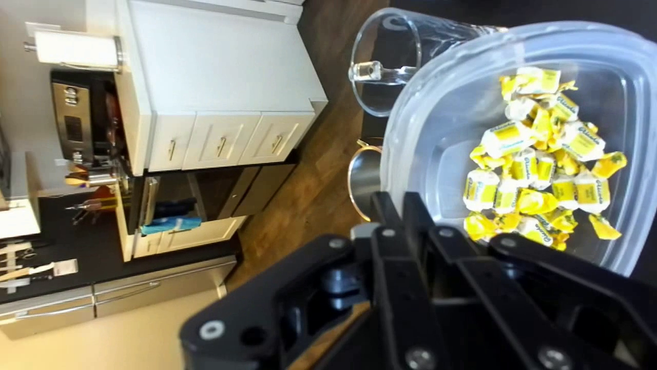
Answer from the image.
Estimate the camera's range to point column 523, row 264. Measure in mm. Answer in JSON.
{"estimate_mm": 113}

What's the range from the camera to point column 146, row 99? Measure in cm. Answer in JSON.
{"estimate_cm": 146.5}

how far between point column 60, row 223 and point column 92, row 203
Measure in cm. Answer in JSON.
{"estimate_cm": 23.1}

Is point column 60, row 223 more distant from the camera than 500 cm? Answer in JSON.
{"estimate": false}

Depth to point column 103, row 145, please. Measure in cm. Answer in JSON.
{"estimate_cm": 242.3}

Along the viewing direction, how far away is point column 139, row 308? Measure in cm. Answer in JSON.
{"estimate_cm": 311.5}

